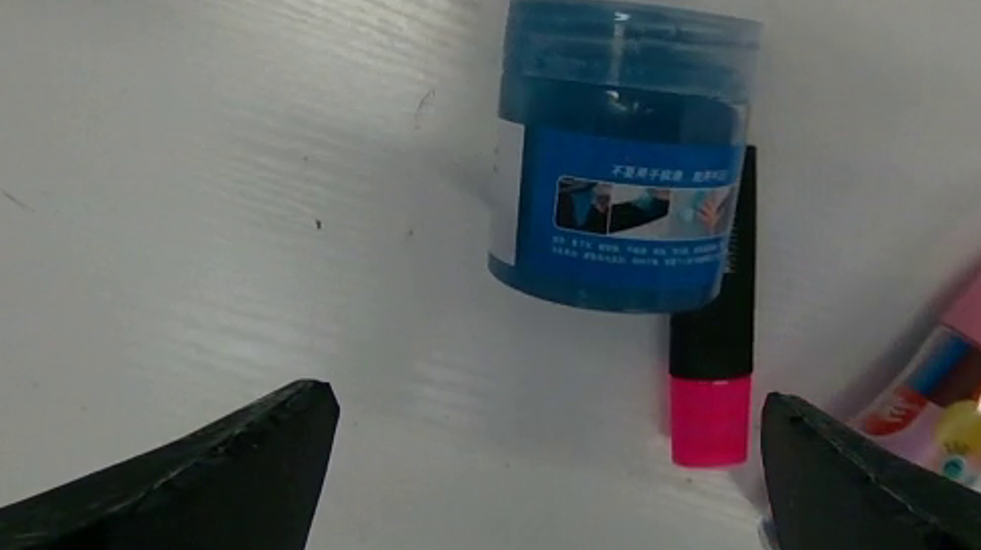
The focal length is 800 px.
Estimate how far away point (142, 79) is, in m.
0.226
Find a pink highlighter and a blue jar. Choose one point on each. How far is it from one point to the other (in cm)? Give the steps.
Pink highlighter: pixel (710, 340), depth ≈ 25.0 cm
Blue jar: pixel (626, 96), depth ≈ 17.8 cm
Offset in the image plane ≈ 6.5 cm
Depth offset = 25.0 - 17.8 = 7.2 cm
Straight-line distance = √(offset in the image plane² + depth offset²) = √(6.5² + 7.2²) = 9.7 cm
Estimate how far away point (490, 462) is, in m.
0.275
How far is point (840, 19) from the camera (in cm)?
23.5
